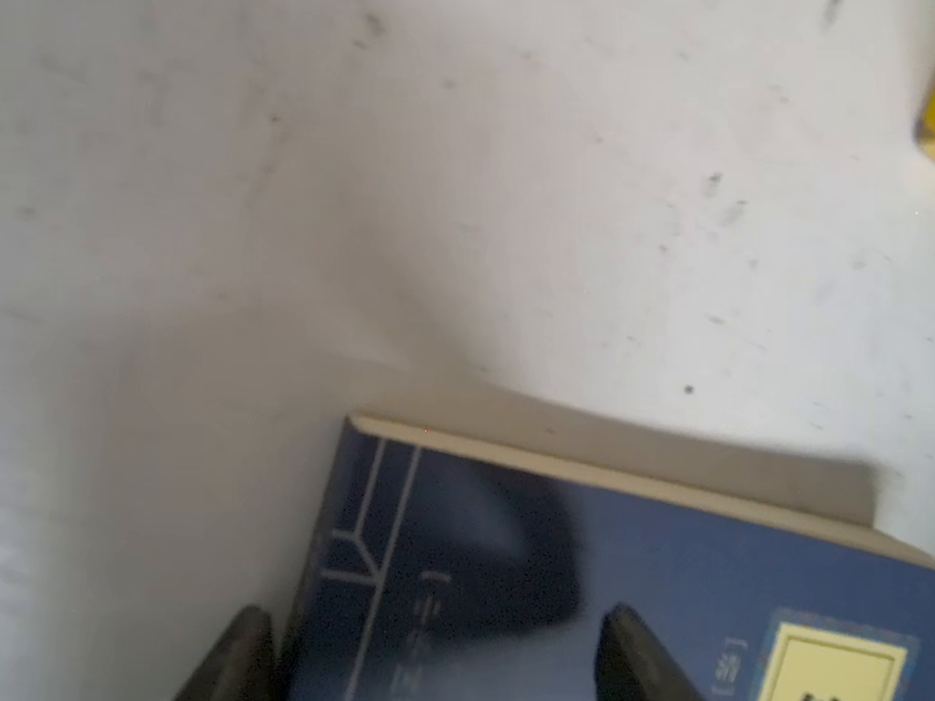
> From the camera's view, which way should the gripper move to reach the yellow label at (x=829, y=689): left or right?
right
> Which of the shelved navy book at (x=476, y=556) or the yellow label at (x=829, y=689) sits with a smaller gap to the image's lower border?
the yellow label
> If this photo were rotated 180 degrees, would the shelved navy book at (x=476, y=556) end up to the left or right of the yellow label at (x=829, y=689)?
right
